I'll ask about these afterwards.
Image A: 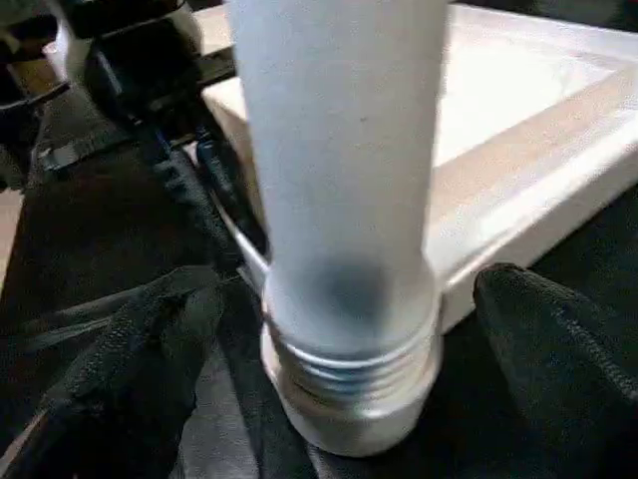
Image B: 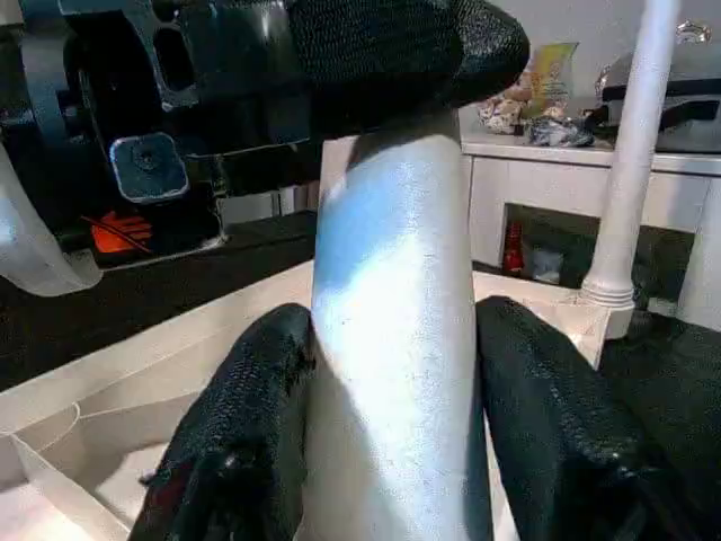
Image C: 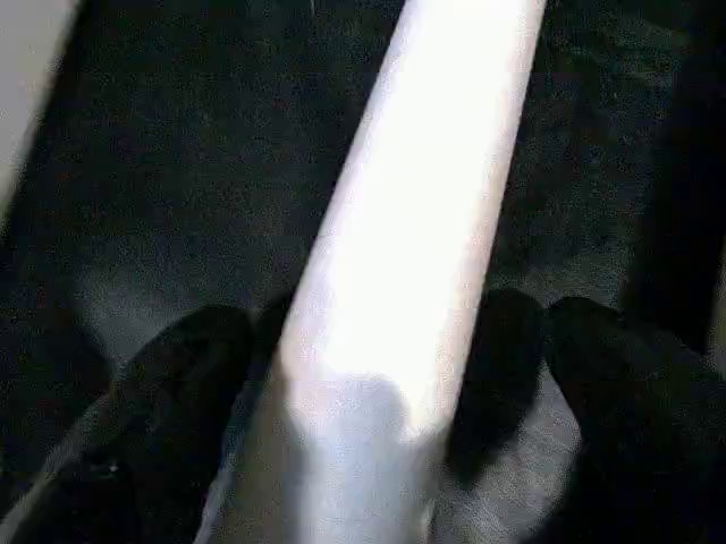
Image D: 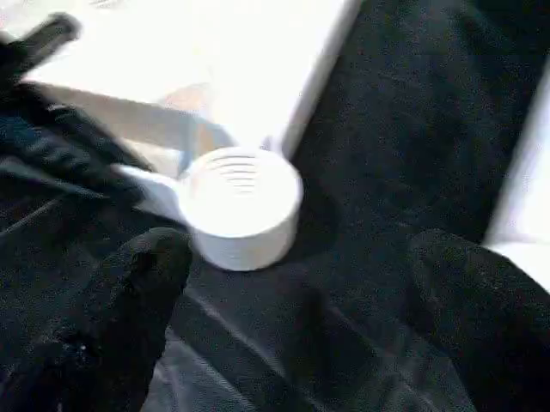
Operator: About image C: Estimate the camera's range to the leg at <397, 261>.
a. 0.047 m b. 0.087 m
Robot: b. 0.087 m
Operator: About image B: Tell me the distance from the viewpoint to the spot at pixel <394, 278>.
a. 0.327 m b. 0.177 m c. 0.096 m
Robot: c. 0.096 m
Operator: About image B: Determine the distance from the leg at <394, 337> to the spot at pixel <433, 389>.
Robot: 0.013 m.
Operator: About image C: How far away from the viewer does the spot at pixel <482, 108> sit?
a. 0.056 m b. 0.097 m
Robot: b. 0.097 m
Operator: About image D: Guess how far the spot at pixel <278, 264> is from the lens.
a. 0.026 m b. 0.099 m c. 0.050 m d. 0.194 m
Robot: d. 0.194 m
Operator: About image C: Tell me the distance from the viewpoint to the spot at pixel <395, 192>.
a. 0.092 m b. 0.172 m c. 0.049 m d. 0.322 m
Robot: a. 0.092 m
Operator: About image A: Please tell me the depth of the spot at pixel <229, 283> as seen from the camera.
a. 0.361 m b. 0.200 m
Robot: b. 0.200 m
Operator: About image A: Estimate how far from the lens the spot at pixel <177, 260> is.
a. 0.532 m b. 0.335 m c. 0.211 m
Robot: c. 0.211 m
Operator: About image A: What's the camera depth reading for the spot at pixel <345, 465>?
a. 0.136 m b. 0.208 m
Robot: a. 0.136 m
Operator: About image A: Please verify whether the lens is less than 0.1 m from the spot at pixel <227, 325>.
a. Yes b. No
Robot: b. No
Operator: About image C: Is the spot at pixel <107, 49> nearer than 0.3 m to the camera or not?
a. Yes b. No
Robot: a. Yes
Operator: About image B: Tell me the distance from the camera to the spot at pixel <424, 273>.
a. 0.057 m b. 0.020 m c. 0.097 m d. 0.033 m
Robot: c. 0.097 m
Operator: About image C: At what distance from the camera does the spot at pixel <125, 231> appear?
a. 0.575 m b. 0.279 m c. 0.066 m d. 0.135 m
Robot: d. 0.135 m
